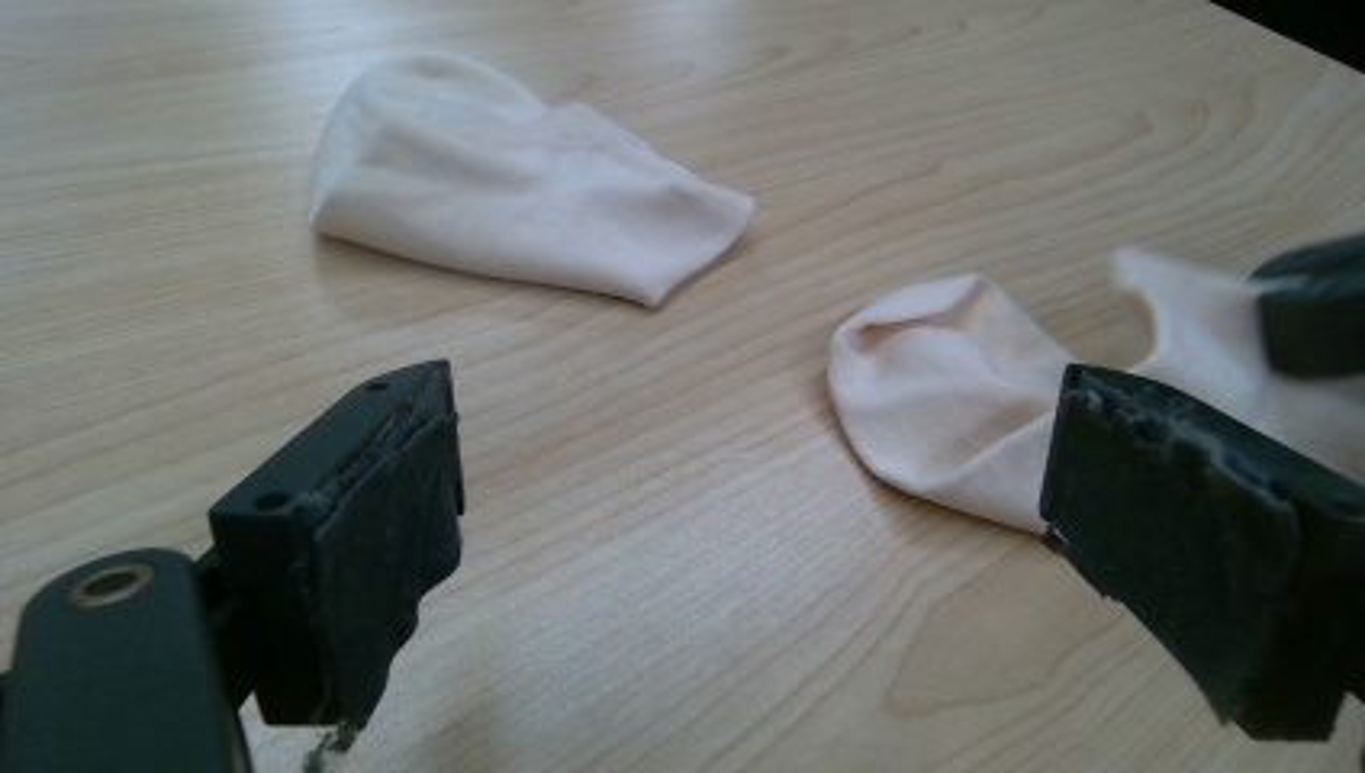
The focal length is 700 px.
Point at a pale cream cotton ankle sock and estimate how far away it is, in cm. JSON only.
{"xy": [481, 181], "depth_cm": 17.9}
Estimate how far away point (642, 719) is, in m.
0.12
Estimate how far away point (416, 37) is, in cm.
26.0
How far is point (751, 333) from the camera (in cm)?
18.4
